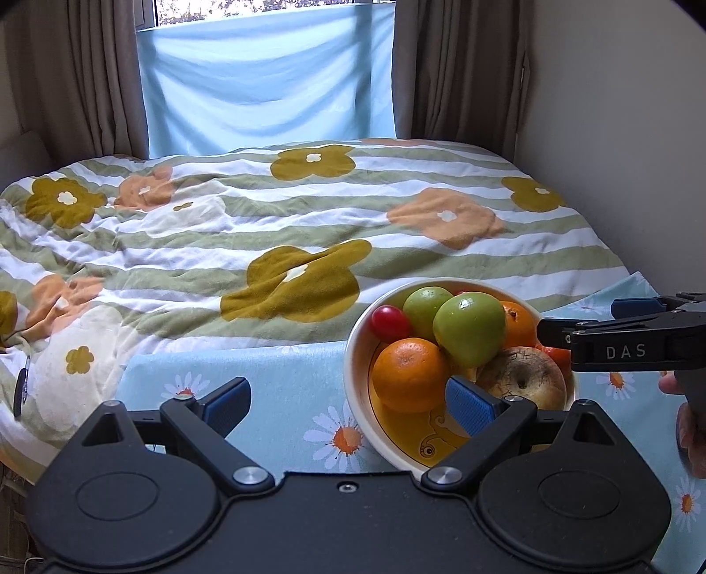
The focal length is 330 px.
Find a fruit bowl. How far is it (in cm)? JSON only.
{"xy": [415, 441], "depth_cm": 23.1}
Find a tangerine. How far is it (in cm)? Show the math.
Location: (410, 373)
Edge pixels: (400, 412), (420, 338)
Size in the image = √((420 - 400)² + (412 - 338)²) = 77 px
Real size ≈ 5.7 cm
Distance from the camera = focal length × real size / size in the image = 330 × 5.7 / 77 = 24.4 cm
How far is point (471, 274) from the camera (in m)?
0.641
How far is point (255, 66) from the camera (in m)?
1.082
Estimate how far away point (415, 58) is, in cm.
102.9
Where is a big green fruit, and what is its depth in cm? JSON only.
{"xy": [469, 323], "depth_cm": 21.2}
